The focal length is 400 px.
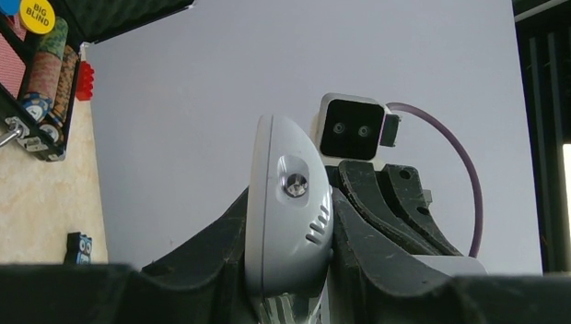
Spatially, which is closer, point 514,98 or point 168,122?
point 168,122

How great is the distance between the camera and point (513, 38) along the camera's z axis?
34.66 inches

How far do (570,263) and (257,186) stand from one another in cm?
272.7

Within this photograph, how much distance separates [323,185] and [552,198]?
2.760m

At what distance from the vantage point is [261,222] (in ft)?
0.304

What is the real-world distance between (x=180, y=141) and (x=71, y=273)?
812 mm

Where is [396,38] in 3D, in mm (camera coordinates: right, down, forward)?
(244, -269, 855)

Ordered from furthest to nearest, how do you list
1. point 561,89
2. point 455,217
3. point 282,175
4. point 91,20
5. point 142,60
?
1. point 561,89
2. point 455,217
3. point 142,60
4. point 91,20
5. point 282,175

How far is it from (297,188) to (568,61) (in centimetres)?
268.0

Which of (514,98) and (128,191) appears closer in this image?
(128,191)

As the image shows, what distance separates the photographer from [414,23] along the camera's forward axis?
858mm

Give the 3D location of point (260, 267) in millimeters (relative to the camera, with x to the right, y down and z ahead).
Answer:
(-6, 24, 91)

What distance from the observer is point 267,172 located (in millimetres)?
96

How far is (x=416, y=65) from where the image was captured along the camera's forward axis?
2.825 feet

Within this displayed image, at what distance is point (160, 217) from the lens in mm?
824

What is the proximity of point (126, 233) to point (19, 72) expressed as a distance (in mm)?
420

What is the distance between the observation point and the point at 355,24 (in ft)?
2.777

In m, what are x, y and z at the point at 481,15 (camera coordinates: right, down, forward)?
(0.443, -0.331, 0.872)

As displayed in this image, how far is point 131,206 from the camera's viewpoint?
81.7 cm

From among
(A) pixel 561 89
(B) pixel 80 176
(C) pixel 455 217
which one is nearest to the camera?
(B) pixel 80 176

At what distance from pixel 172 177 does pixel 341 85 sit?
404 millimetres

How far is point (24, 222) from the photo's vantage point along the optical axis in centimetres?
51.1

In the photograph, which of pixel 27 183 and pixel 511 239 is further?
pixel 511 239
